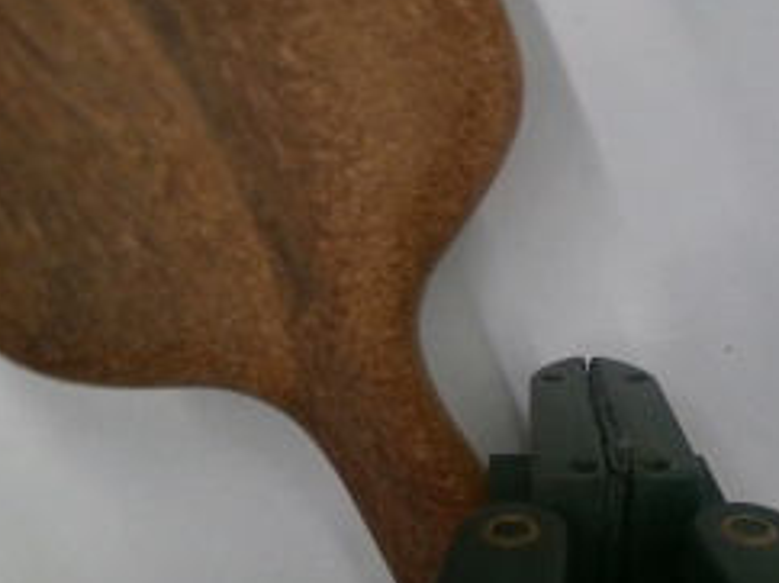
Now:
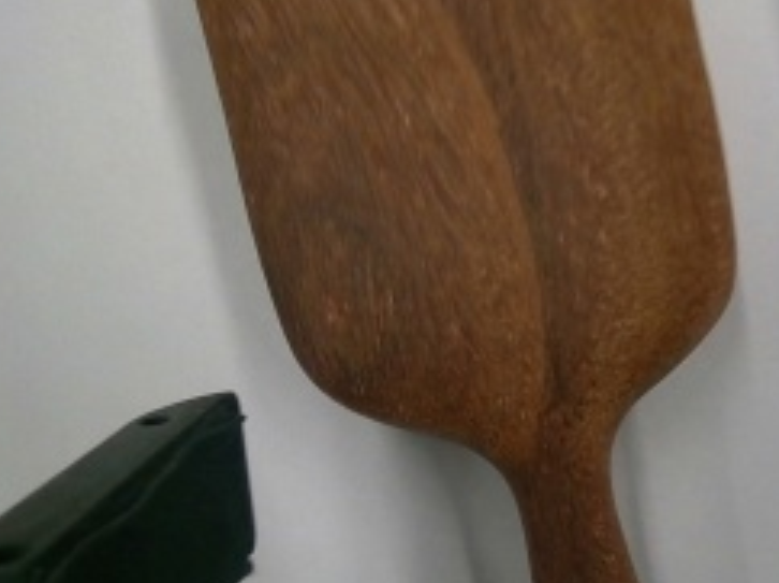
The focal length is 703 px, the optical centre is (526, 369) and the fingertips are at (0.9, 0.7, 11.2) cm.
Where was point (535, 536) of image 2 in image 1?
[347, 476]
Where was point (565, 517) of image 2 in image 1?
[371, 445]
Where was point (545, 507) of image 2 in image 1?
[341, 439]
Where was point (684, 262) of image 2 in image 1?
[424, 62]
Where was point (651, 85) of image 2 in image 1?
out of view
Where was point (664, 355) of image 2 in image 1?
[439, 200]
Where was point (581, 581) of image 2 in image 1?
[417, 519]
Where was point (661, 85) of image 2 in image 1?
out of view
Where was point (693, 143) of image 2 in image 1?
out of view
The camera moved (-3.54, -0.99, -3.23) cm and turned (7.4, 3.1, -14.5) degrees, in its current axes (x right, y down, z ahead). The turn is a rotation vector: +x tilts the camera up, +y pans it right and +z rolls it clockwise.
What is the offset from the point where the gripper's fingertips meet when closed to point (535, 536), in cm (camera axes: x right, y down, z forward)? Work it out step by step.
Same point in image 1: (347, 476)
Lens distortion: small
Corrected for the turn = (347, 476) rotated by (-7.4, -3.1, 14.5) degrees = (267, 517)
Shift in x = 267 - 535 = -268 px
Pixels from centre = 267 - 526 = -259 px
Depth = (focal length · move right - pixels from centre · move ahead) / shift = (703 · (-3.54) - (-259) · (-3.23)) / (-268) = (-2488.62 - 836.57) / (-268) = -3325.19 / (-268) = 12.4 cm
Right of the camera = (x - centre x) · depth / focal length = (535 - 526) · 12.4 / 703 = 0.2 cm
Down from the camera = (y - centre y) · depth / focal length = (536 - 369) · 12.4 / 703 = 2.9 cm
Offset = (right, down, depth) - fingertips = (0.2, 2.9, 12.4) - (0.9, 0.7, 11.2) = (-0.7, 2.2, 1.2) cm
Between the fingers? no
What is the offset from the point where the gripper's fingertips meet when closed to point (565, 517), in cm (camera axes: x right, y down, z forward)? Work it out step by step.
Same point in image 1: (371, 445)
Lens distortion: small
Corrected for the turn = (371, 445) rotated by (-7.4, -3.1, 14.5) degrees = (301, 491)
Shift in x = 301 - 565 = -264 px
Pixels from centre = 301 - 526 = -225 px
Depth = (focal length · move right - pixels from centre · move ahead) / shift = (703 · (-3.54) - (-225) · (-3.23)) / (-264) = (-2488.62 - 726.75) / (-264) = -3215.37 / (-264) = 12.2 cm
Right of the camera = (x - centre x) · depth / focal length = (565 - 526) · 12.2 / 703 = 0.7 cm
Down from the camera = (y - centre y) · depth / focal length = (517 - 369) · 12.2 / 703 = 2.6 cm
Offset = (right, down, depth) - fingertips = (0.7, 2.6, 12.2) - (0.9, 0.7, 11.2) = (-0.2, 1.9, 1.0) cm
Between the fingers? no
